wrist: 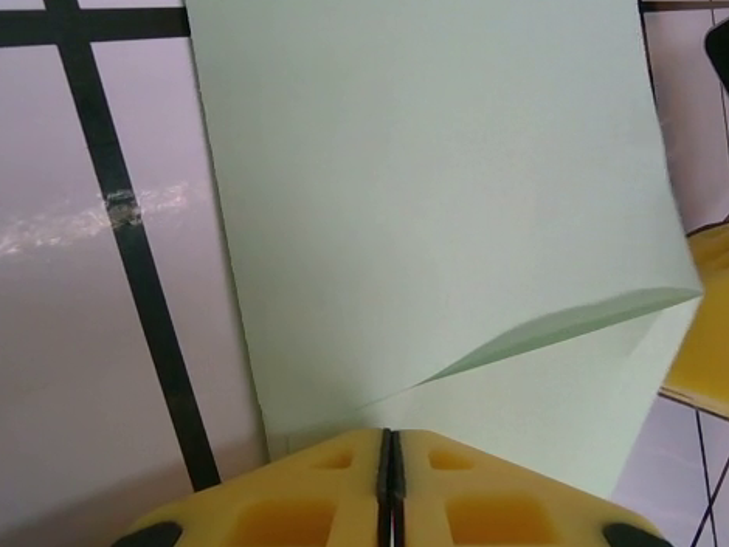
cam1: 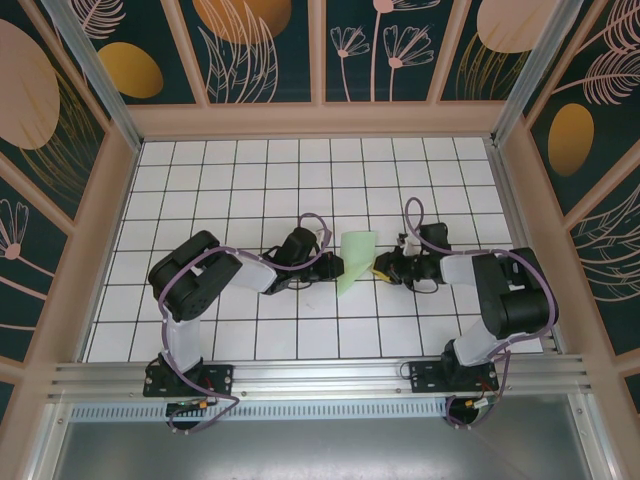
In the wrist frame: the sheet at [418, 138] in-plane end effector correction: Right: 0.2 in, then up: 1.5 in
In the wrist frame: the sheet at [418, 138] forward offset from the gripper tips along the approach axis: 1.6 in
